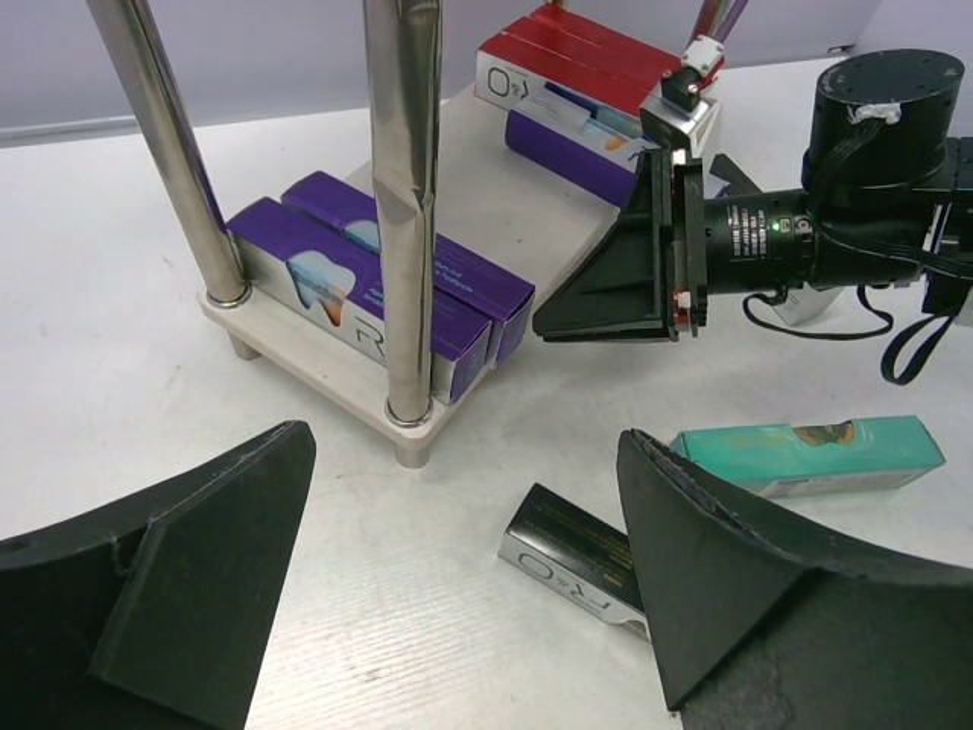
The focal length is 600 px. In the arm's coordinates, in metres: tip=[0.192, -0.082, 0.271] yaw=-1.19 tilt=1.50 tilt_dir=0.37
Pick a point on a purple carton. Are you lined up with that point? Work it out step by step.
Purple carton: pixel (312, 269)
Spot straight below the gripper: (436, 645)
Gap right in the image ≈ -0.091 m
Gap up in the image ≈ 0.194 m
Image right, in the arm's axes = (cos(yaw), sin(yaw)) = (cos(-1.19), sin(-1.19)) = (0.372, -0.928)
Image up, in the arm's axes = (-sin(yaw), cos(yaw)) = (0.928, 0.372)
Move = gap right × image right + gap up × image up = -0.091 × (0.372, -0.928) + 0.194 × (0.928, 0.372) = (0.146, 0.157) m
Target = tip + move = (0.192, -0.082) + (0.146, 0.157) = (0.338, 0.075) m
Distance to move = √(0.146² + 0.157²) = 0.214 m
Lined up (within 0.02 m)? 0.214 ≥ 0.02, so no
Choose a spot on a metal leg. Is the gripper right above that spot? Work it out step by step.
Metal leg: pixel (180, 148)
Spot straight below the gripper: (436, 645)
Gap right in the image ≈ -0.150 m
Gap up in the image ≈ 0.201 m
Image right, in the arm's axes = (cos(yaw), sin(yaw)) = (cos(-1.19), sin(-1.19)) = (0.372, -0.928)
Image up, in the arm's axes = (-sin(yaw), cos(yaw)) = (0.928, 0.372)
Move = gap right × image right + gap up × image up = -0.150 × (0.372, -0.928) + 0.201 × (0.928, 0.372) = (0.131, 0.214) m
Target = tip + move = (0.192, -0.082) + (0.131, 0.214) = (0.323, 0.132) m
Distance to move = √(0.131² + 0.214²) = 0.251 m
Lined up (within 0.02 m)? 0.251 ≥ 0.02, so no
